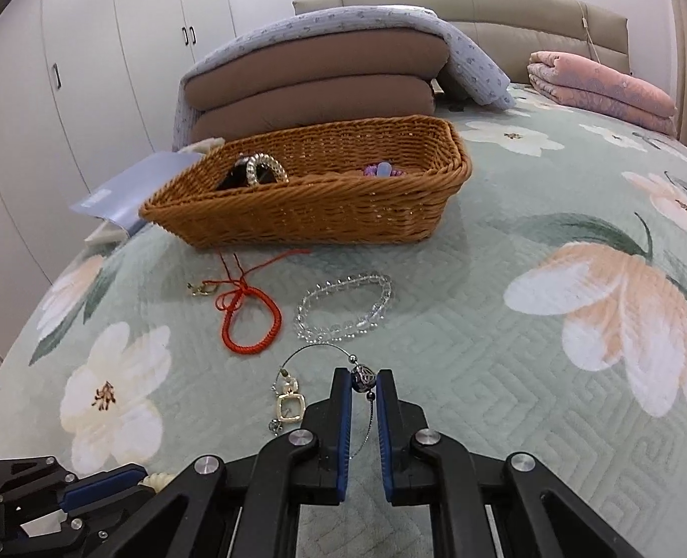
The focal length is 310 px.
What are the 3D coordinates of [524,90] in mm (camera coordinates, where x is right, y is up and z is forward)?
(784, 866, 1012)

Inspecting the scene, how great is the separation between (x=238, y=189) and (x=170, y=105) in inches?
61.75

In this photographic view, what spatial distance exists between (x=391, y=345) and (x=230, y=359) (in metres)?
0.097

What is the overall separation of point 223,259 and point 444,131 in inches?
9.19

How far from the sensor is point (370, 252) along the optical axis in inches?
9.05

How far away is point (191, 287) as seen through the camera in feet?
0.781

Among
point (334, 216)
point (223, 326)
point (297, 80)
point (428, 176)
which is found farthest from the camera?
point (297, 80)

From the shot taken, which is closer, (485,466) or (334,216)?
(485,466)

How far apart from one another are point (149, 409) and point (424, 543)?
0.569 ft

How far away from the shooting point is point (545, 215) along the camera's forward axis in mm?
234

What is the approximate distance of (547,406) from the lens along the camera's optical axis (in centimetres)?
11.4

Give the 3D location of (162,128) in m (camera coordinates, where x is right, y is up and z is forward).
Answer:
(-0.921, 0.767, 1.222)

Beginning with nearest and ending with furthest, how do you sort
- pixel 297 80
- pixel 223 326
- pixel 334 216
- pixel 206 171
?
pixel 223 326, pixel 334 216, pixel 206 171, pixel 297 80

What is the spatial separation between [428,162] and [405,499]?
12.13 inches

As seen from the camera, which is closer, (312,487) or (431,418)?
(312,487)

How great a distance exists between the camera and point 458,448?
69 mm

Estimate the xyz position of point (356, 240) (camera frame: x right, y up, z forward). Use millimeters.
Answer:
(10, 30, 236)

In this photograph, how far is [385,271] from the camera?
21.1 centimetres

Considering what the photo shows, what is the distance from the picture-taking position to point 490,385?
0.131 m

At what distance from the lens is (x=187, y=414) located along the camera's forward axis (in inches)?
5.87

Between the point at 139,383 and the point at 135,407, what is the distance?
20 mm

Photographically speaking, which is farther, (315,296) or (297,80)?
(297,80)

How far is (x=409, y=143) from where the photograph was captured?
31.4 cm
